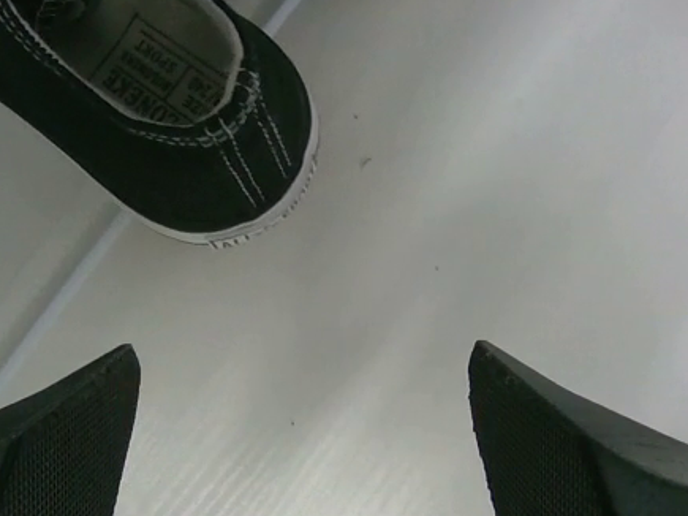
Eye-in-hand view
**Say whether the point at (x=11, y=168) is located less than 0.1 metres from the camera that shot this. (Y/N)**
N

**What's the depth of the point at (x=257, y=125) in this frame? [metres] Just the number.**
0.147

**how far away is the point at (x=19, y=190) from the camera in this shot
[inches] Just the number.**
8.5

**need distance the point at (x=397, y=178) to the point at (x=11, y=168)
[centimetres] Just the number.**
13.8

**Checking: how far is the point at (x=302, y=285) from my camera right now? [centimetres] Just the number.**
22.0

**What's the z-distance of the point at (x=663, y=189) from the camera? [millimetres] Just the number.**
227

